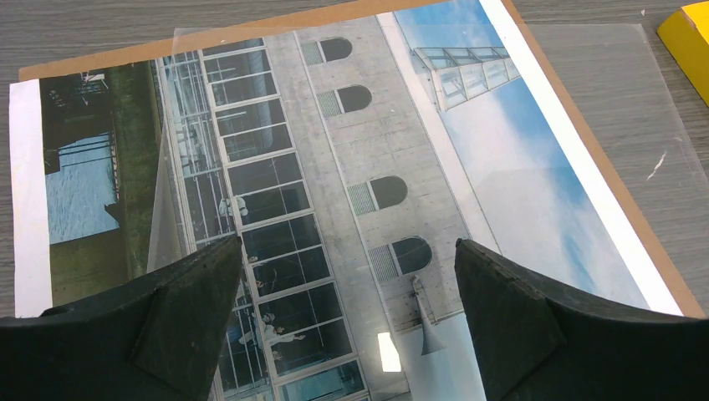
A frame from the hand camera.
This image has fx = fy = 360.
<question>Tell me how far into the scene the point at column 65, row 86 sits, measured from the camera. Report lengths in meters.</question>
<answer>Approx. 0.199m</answer>
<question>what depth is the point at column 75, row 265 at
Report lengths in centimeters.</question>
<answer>Approx. 16.8cm</answer>
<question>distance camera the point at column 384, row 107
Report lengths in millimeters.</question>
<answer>Approx. 209mm</answer>
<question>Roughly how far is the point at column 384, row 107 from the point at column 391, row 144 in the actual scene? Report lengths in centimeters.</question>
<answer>Approx. 2.5cm</answer>
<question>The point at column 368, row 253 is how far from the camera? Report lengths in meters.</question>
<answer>Approx. 0.179m</answer>
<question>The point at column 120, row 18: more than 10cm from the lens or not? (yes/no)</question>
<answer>Yes</answer>
